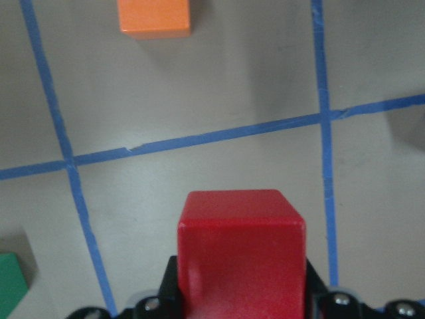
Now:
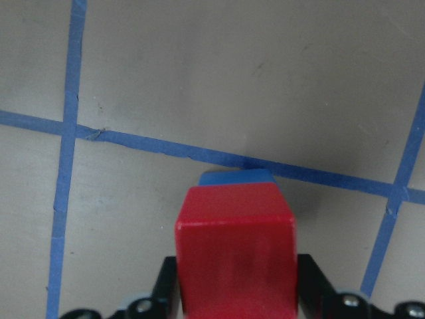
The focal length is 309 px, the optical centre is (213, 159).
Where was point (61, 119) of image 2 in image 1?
[318, 111]
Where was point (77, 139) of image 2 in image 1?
[332, 121]
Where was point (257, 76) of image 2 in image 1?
out of view
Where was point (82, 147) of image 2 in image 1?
[337, 125]
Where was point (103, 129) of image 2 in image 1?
[350, 107]
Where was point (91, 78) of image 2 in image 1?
[335, 72]
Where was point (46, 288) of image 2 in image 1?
[326, 237]
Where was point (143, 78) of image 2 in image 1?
[373, 59]
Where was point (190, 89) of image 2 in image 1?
[407, 55]
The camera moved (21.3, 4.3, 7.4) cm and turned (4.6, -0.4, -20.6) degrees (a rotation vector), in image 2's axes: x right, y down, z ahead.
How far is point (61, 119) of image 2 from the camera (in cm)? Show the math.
Match in image 1: (318, 111)
Lens distortion: small
With the camera's turn undone = (318, 111) rotated by (-4.6, 0.4, 20.6) degrees = (326, 176)
Parallax in x = 326 - 61 = 265 px
Pixels from centre = 326 - 213 = 113 px
Depth = (focal length × move right - pixels from centre × move ahead) / parallax = (309 × 21.3 - 113 × 7.4) / 265 = (6581.7 - 836.2) / 265 = 5745.5 / 265 = 21.7 cm
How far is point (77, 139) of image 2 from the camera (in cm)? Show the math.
Match in image 1: (332, 121)
Lens distortion: small
With the camera's turn undone = (332, 121) rotated by (-4.6, 0.4, 20.6) degrees = (336, 190)
Parallax in x = 336 - 77 = 259 px
Pixels from centre = 336 - 213 = 123 px
Depth = (focal length × move right - pixels from centre × move ahead) / parallax = (309 × 21.3 - 123 × 7.4) / 259 = (6581.7 - 910.2) / 259 = 5671.5 / 259 = 21.9 cm
